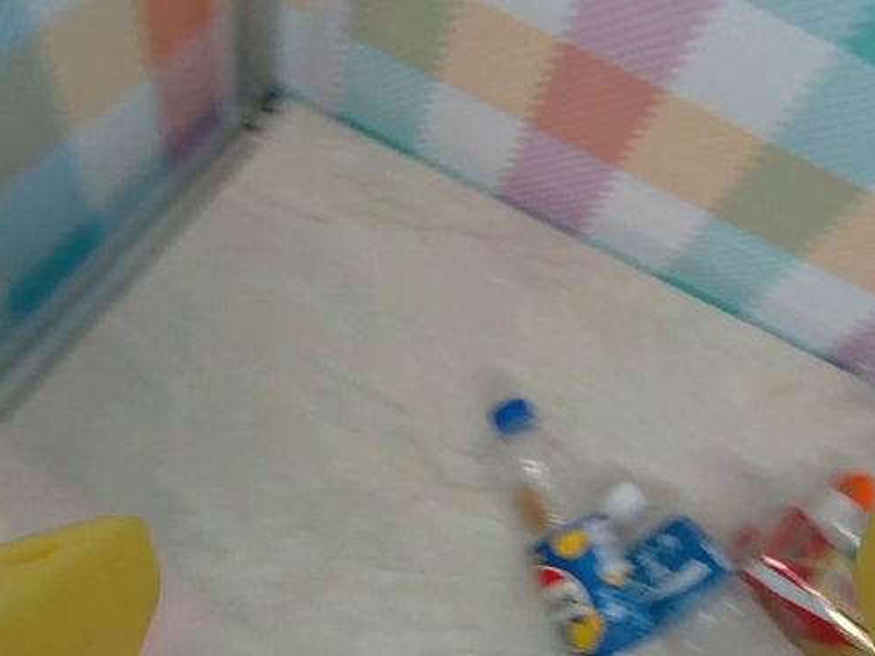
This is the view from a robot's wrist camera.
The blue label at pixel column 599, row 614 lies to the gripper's right.
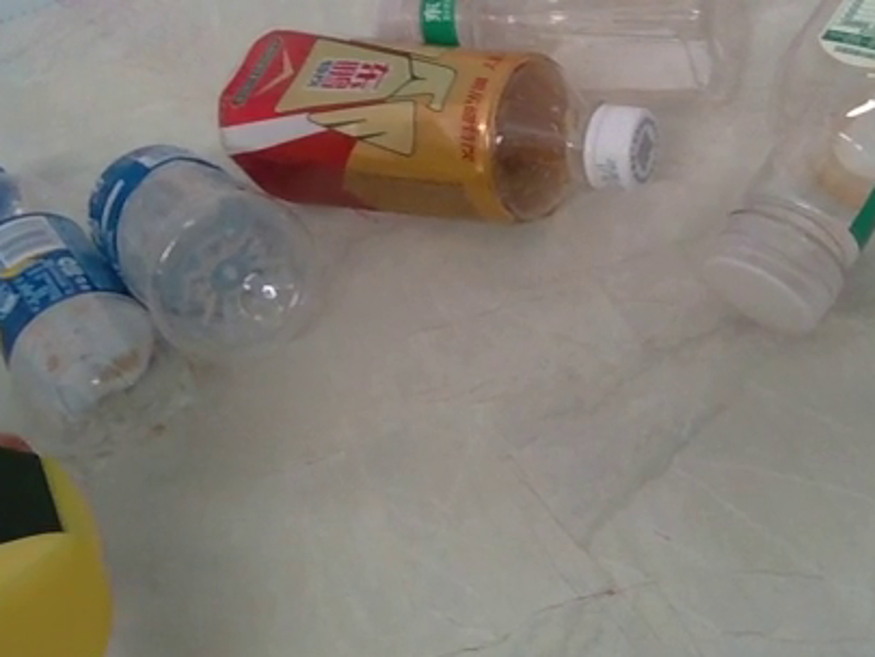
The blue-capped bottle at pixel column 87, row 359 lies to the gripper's left.
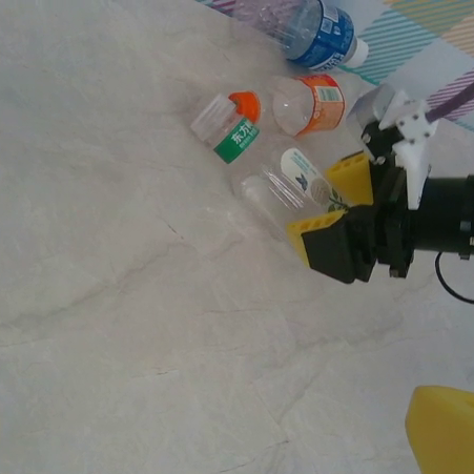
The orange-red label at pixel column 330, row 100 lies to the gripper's right.
